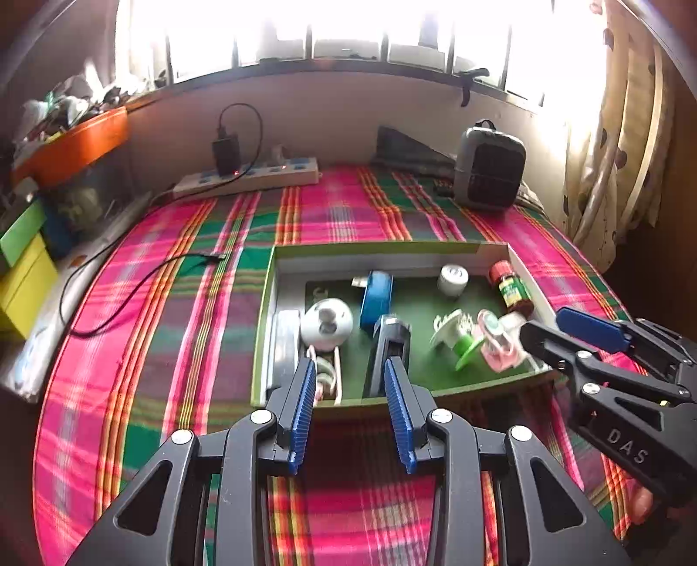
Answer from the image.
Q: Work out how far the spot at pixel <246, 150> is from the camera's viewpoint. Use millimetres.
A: 440 millimetres.
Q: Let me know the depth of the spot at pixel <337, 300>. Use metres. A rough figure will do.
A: 0.21 metres.
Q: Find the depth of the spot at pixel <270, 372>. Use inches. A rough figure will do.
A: 7 inches.
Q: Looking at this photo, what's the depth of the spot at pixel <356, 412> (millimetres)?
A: 145 millimetres.
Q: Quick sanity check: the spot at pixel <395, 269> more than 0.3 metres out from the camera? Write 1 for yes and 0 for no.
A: 0
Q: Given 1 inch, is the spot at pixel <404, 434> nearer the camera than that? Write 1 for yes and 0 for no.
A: 0
